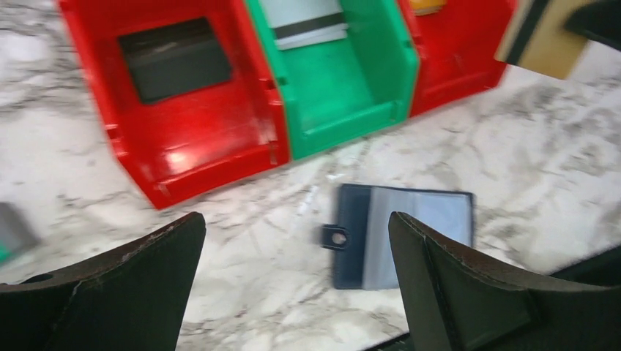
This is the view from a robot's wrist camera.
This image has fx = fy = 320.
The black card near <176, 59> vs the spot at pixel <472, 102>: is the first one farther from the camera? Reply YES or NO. NO
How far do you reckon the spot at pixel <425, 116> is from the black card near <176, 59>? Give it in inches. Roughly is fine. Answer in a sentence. The real-world distance between the spot at pixel <425, 116> and the black card near <176, 59> is approximately 10 inches.
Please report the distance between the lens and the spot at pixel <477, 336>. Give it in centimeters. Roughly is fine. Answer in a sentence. The spot at pixel <477, 336> appears at a camera distance of 7 centimeters.
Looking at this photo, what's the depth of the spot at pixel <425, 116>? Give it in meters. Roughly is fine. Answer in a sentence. The distance between the lens and the spot at pixel <425, 116> is 0.35 meters.
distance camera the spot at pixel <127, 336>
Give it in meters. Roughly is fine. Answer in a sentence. In this image, the depth of the spot at pixel <127, 336> is roughly 0.09 meters.
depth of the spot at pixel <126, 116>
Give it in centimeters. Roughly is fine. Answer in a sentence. The camera sees the spot at pixel <126, 116> at a depth of 24 centimeters.
